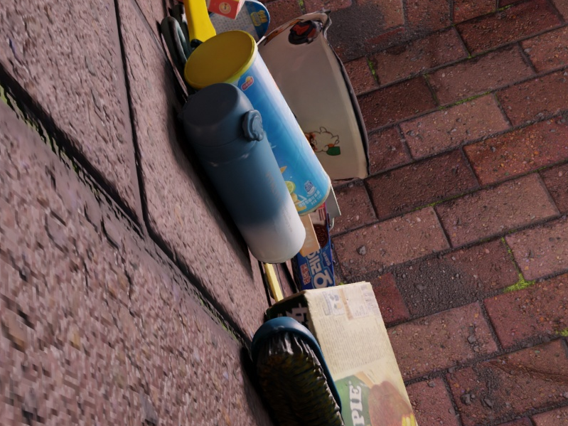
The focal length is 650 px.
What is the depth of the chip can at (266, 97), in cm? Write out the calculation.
Edges: (203, 42), (330, 191)
True size across the line of sight ≈ 19.7 cm
Size in pixels = √((330 - 203)² + (191 - 42)²) = 196 px
Distance from the camera = focal length · true size / size in pixels = 650 · 19.7 / 196 = 65.3 cm
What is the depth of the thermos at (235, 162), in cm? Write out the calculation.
Edges: (204, 88), (289, 258)
True size across the line of sight ≈ 17.8 cm
Size in pixels = √((289 - 204)² + (258 - 88)²) = 190 px
Distance from the camera = focal length · true size / size in pixels = 650 · 17.8 / 190 = 60.9 cm
